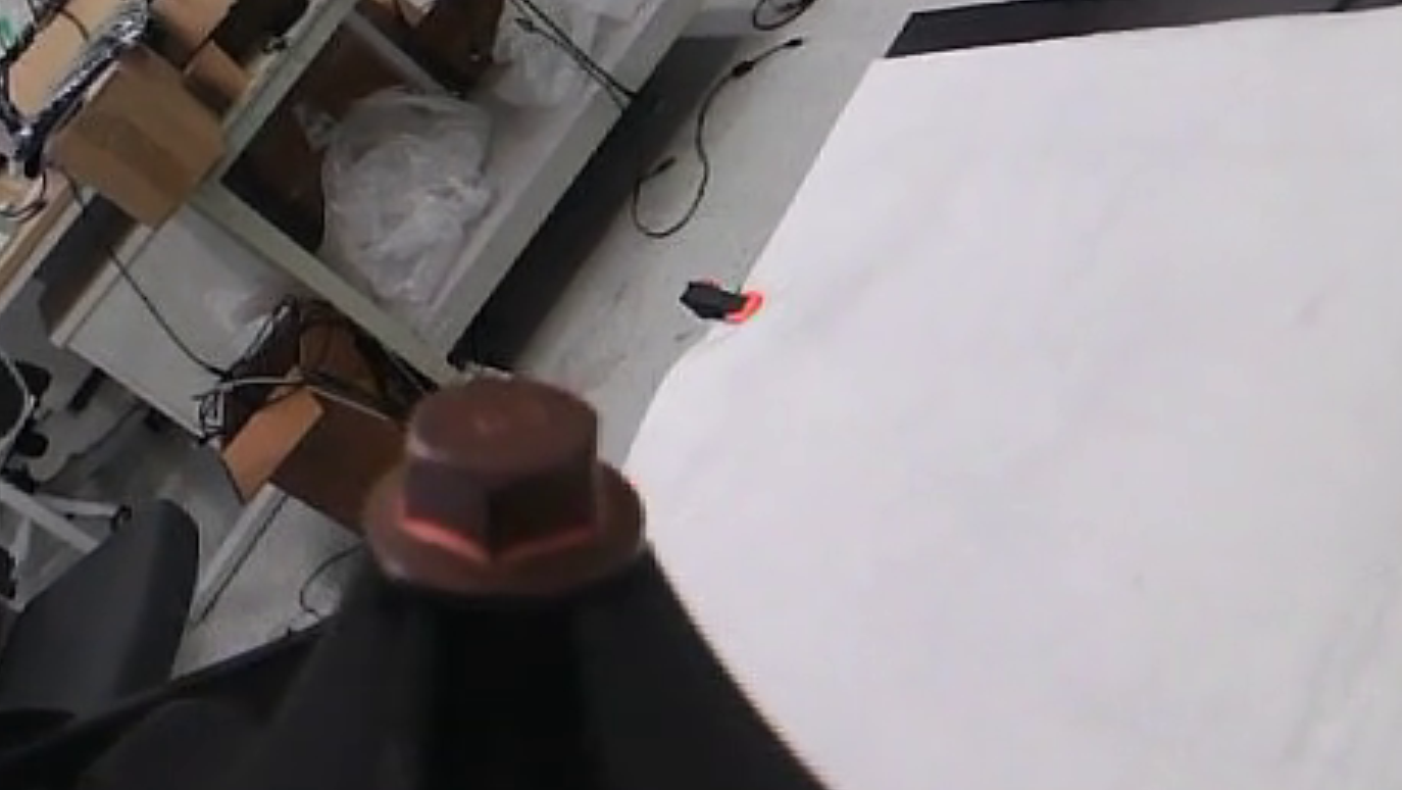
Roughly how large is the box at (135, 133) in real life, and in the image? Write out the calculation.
Real size ≈ 19.3 cm
Endpoints: (90, 96), (197, 184)
Apparent size = √((197 − 90)² + (184 − 96)²) = 139 px
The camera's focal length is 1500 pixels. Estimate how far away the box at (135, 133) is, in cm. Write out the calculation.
Distance from the camera = focal length × real size ÷ apparent size = 1500 × 19.3 ÷ 139 = 208.3 cm
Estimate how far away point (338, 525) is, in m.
2.522
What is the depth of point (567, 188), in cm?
267.6
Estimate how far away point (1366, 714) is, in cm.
41.1
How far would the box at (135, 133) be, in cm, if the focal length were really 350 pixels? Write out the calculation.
Distance from the camera = focal length × real size ÷ apparent size = 350 × 19.3 ÷ 139 = 48.6 cm
